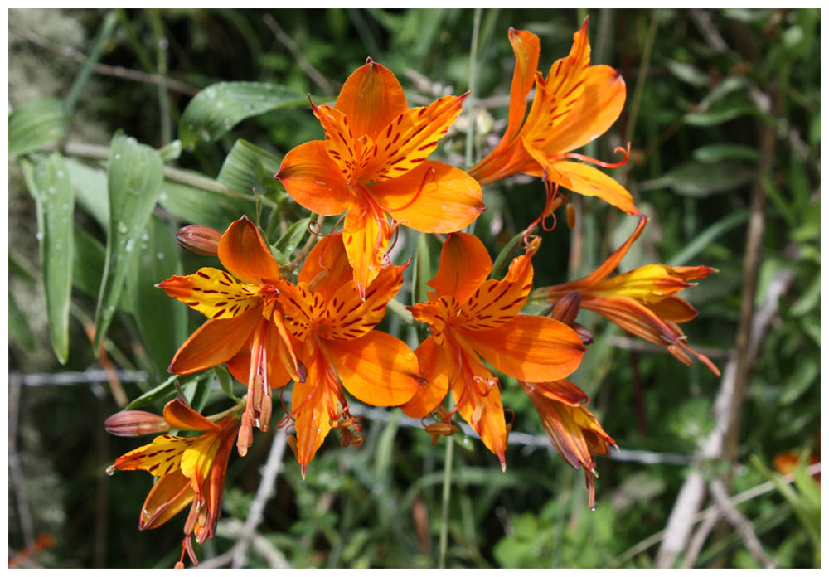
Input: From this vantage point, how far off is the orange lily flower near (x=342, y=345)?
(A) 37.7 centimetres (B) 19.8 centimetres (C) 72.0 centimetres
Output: A
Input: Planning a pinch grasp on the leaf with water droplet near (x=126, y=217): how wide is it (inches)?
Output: 0.6 inches.
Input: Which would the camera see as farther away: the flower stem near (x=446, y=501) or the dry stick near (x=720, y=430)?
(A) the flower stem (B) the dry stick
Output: B
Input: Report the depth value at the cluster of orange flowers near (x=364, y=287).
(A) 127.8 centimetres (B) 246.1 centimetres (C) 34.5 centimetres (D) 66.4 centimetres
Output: C
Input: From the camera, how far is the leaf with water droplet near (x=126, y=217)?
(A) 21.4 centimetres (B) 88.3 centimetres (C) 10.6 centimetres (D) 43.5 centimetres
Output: D
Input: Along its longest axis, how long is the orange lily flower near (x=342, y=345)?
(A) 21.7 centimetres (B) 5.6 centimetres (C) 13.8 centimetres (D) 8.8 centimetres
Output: D
